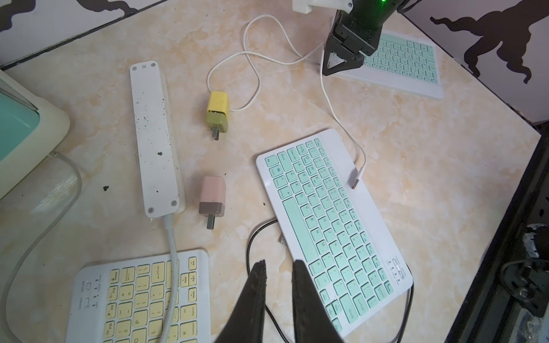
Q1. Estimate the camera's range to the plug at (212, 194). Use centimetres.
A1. 23.8 centimetres

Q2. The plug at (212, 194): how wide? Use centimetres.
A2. 2.9 centimetres

